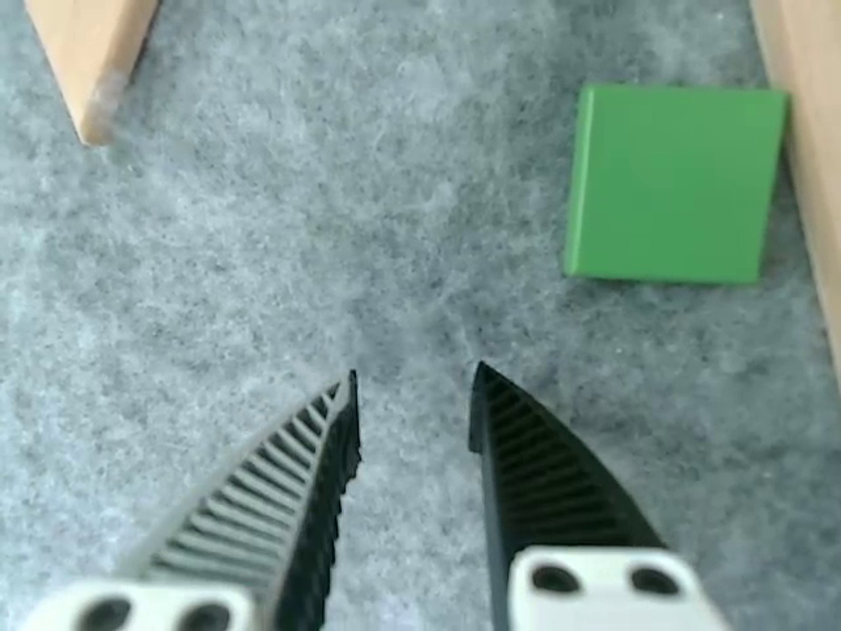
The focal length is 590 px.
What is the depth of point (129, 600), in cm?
7.1
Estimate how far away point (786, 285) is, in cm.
12.0
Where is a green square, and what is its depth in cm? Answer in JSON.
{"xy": [676, 163], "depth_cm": 11.0}
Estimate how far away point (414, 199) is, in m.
0.126
